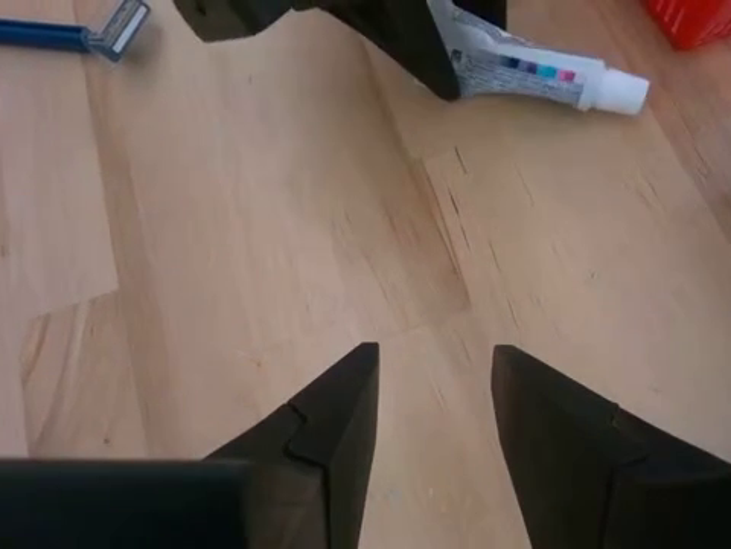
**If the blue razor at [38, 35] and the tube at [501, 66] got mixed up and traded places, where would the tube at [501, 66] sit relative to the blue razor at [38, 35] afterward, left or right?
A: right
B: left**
B: left

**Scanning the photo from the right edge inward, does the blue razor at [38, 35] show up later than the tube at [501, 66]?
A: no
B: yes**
B: yes

